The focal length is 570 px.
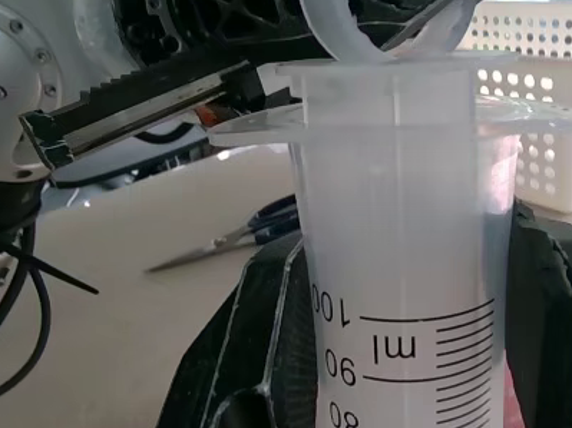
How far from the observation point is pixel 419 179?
0.254 feet

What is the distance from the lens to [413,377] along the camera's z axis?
3.36 inches

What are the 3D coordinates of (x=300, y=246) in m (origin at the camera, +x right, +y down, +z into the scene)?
(0.002, 0.005, 0.089)

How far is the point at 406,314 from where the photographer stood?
8.2 centimetres

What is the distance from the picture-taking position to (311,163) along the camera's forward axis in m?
0.08

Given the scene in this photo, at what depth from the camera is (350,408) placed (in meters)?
0.09

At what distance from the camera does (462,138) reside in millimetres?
77

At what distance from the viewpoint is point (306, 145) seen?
8.1cm

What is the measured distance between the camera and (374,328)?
0.08m

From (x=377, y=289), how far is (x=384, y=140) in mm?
22

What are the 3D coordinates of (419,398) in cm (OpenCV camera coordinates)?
(2.1, 2.9, 8.6)

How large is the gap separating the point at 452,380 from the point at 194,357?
4.2 cm

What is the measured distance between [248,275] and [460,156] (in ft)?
0.11

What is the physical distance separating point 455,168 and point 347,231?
1.8 centimetres

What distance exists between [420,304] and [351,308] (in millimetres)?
10

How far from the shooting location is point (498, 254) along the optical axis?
0.275 ft

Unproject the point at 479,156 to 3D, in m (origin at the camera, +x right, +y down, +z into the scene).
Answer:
(0.028, -0.008, 0.078)
